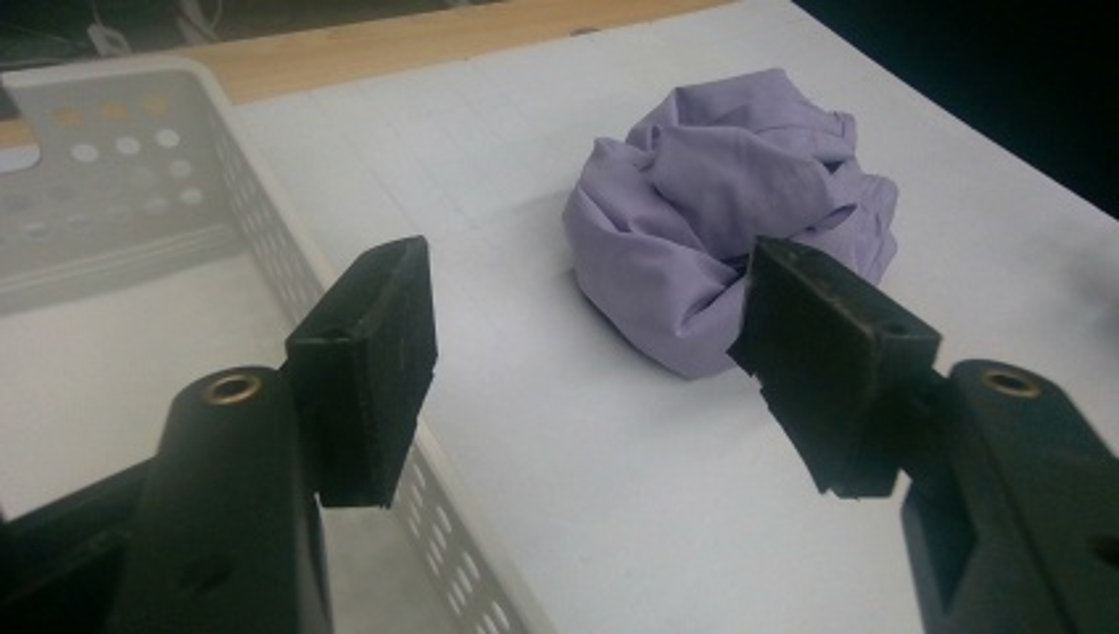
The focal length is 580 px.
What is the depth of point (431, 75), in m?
0.409
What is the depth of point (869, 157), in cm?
46.6
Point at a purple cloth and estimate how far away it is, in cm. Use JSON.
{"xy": [732, 170], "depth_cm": 25.0}
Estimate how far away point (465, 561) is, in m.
0.161
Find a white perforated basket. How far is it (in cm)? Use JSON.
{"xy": [164, 270], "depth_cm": 27.0}
